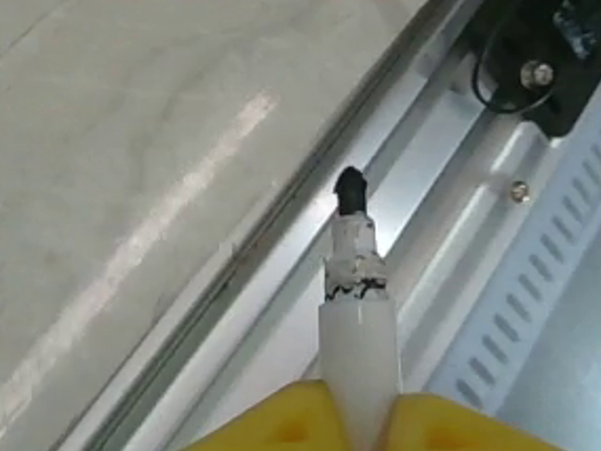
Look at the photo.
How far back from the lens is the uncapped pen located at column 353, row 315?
0.090 metres.
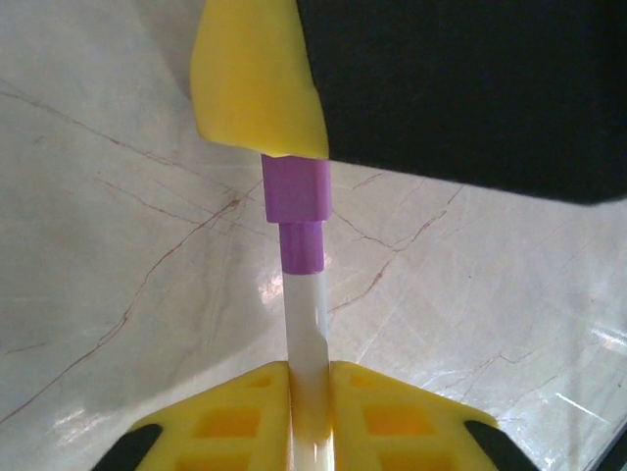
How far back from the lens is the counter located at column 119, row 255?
0.082 metres.
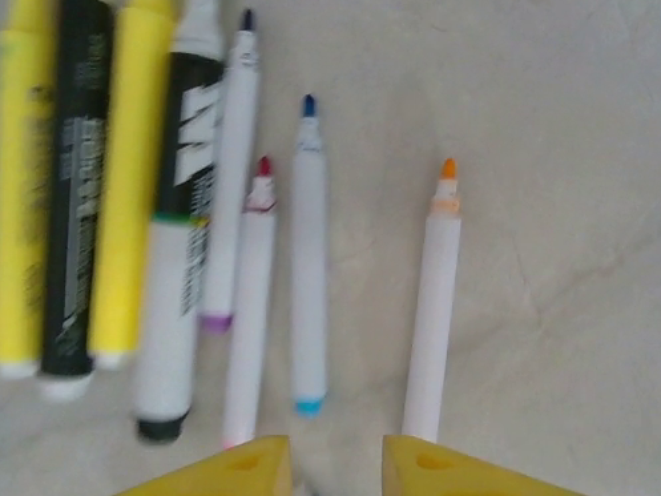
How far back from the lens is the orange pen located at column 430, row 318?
0.145 metres.
